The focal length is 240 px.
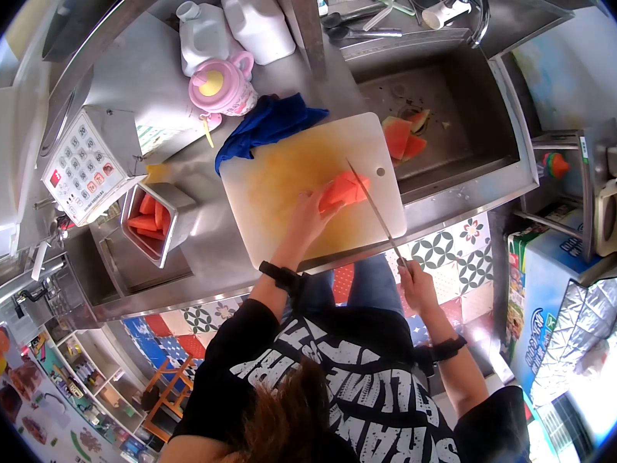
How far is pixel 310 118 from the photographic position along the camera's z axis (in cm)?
47.5

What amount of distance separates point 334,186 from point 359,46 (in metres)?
0.390

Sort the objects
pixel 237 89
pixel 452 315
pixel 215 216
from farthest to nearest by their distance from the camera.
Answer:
pixel 452 315 > pixel 215 216 > pixel 237 89

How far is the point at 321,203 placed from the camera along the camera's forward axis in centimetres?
44.9

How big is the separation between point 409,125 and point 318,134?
1.307ft

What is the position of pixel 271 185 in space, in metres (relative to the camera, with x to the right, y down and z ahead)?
(-0.083, -0.101, 0.515)

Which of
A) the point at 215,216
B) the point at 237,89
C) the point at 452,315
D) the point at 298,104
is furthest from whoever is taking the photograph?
the point at 452,315

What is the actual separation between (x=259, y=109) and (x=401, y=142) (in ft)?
1.539

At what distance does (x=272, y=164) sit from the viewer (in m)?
0.503

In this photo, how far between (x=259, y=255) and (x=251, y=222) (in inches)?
3.28

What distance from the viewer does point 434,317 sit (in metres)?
0.378

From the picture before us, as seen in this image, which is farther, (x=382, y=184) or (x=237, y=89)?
(x=382, y=184)

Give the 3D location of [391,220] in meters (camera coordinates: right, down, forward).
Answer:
(0.189, -0.025, 0.516)

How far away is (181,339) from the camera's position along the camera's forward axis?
1948mm

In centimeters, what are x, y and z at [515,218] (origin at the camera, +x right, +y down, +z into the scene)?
(161.0, -8.4, 132.0)

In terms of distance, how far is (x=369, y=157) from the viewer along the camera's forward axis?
483 millimetres

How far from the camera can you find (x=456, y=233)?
1.319 m

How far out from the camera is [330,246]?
0.514m

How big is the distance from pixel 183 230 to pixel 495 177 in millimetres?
811

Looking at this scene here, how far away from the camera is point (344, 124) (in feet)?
1.519

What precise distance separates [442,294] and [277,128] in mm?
1583

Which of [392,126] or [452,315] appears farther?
[452,315]

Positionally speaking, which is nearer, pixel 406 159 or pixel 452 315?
pixel 406 159
